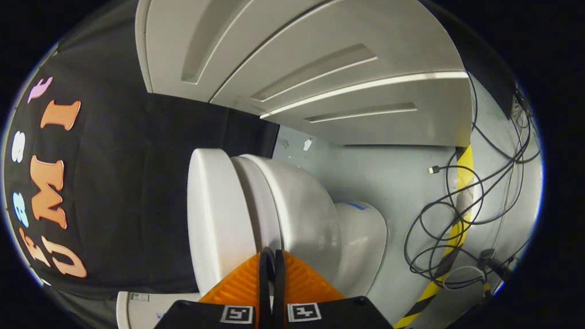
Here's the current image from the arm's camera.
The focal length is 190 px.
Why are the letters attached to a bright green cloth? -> The cloth behind the letters is black, not bright green.
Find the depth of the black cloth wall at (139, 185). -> Around 53.8 cm.
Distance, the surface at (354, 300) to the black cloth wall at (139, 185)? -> Around 77.6 cm.
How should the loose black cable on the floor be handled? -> It should be lifted gently and coiled loosely, without pulling sharply on its ends.
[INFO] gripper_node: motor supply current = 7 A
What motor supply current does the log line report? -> 7 A
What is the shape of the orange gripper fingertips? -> Tapered, roughly triangular
